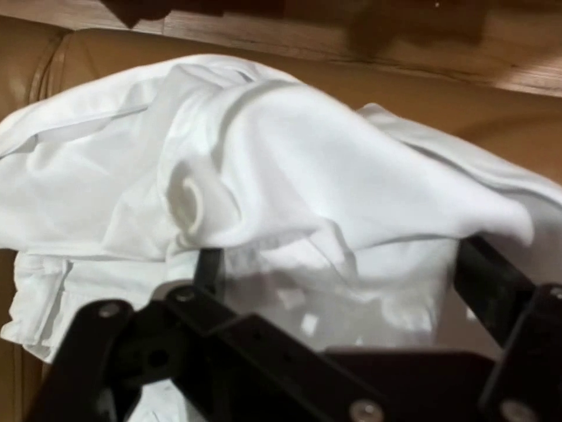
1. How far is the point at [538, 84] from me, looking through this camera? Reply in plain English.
The distance from the camera to the point at [538, 84] is 745 mm.
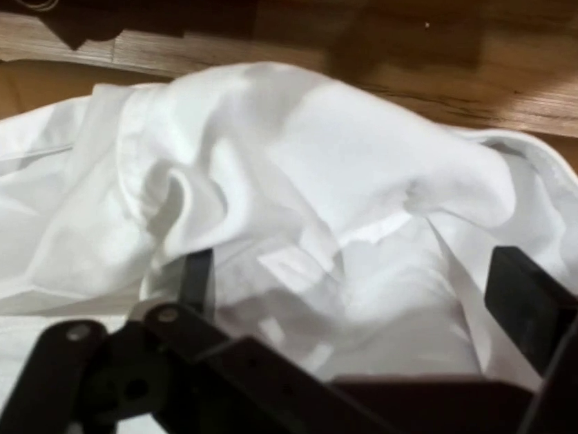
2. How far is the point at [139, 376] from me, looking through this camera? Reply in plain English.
The distance from the camera to the point at [139, 376] is 111 mm.
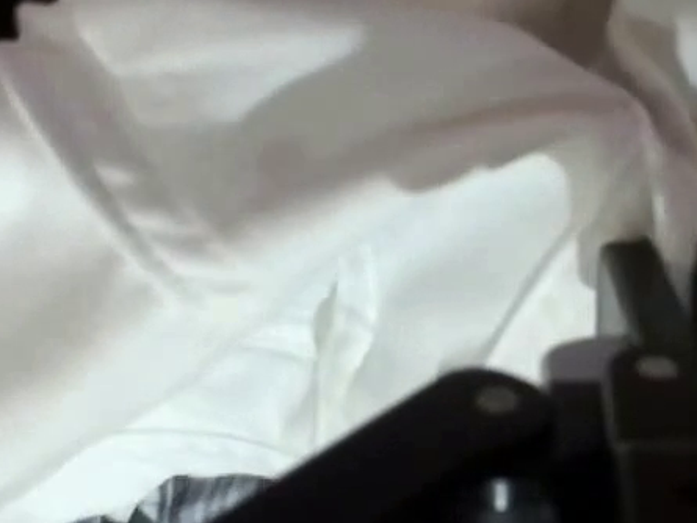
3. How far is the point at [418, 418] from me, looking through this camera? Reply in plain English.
The distance from the camera to the point at [418, 418] is 117 mm.
